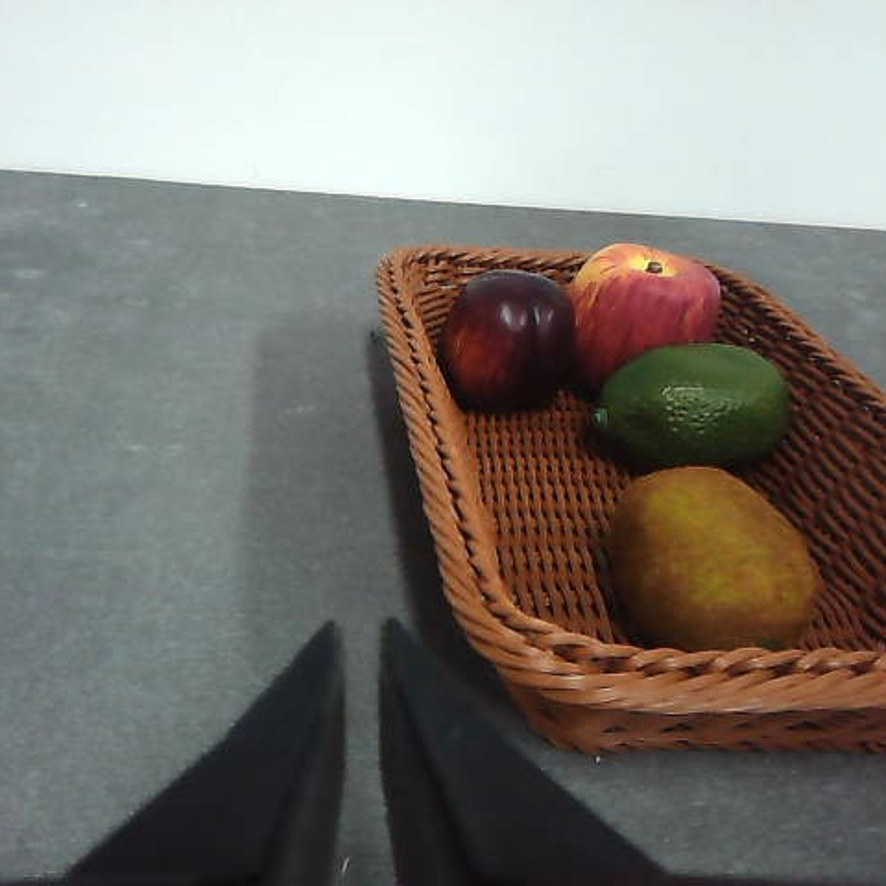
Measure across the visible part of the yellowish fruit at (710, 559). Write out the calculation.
Physical size ≈ 6.3 cm
Edges: (608, 559), (811, 559)
Size in pixels = 811 - 608 = 203 px
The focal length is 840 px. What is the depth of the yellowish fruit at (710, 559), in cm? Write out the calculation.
Depth = focal length * physical size / size in pixels = 840 * 6.3 / 203 = 26.1 cm
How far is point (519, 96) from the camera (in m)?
0.67
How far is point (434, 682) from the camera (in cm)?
10.1
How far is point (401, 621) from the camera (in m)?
0.29
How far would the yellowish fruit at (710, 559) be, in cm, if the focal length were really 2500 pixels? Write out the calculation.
Depth = focal length * physical size / size in pixels = 2500 * 6.3 / 203 = 77.6 cm
